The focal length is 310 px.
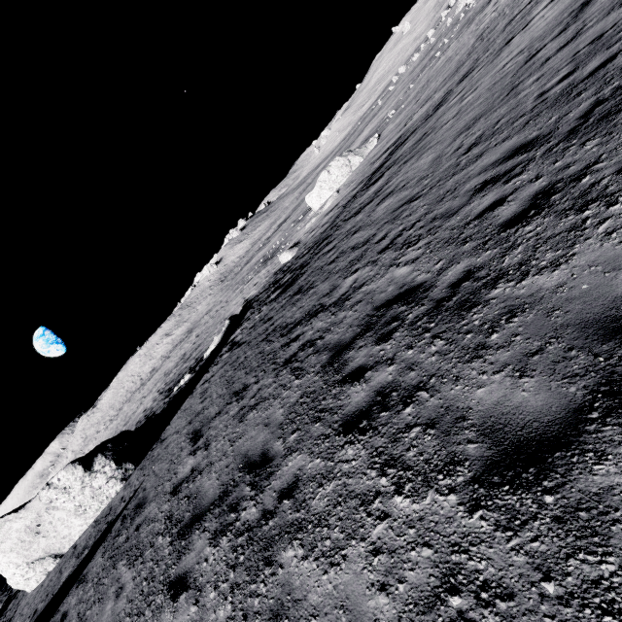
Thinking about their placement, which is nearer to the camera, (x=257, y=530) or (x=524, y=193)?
(x=257, y=530)

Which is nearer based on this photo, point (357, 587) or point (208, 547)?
point (357, 587)

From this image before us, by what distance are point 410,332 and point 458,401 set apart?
69.9 inches

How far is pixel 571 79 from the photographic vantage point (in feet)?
23.5

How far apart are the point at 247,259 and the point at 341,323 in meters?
62.9

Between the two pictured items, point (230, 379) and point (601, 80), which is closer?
point (601, 80)

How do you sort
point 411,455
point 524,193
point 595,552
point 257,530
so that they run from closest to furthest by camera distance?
point 595,552
point 411,455
point 257,530
point 524,193

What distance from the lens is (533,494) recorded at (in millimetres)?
2266

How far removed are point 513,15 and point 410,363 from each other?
2457 cm

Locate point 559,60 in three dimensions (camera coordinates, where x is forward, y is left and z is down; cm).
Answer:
(847, -676, -681)

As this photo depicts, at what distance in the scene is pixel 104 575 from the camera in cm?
705

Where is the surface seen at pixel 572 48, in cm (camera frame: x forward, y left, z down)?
(830, -699, -701)

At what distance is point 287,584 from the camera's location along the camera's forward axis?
328cm

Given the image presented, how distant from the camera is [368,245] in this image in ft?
34.2

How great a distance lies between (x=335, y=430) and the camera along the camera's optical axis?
15.0ft

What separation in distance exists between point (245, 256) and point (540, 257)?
249 ft

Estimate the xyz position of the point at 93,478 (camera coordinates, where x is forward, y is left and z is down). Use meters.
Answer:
(11.86, 8.28, 6.39)

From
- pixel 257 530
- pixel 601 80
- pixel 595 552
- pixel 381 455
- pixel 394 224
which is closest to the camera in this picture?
pixel 595 552

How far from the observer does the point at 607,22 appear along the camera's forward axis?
762cm

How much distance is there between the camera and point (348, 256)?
11477mm

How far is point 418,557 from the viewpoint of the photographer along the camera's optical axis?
99.7 inches

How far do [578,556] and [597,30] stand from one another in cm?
1179

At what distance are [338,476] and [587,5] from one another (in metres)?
15.5
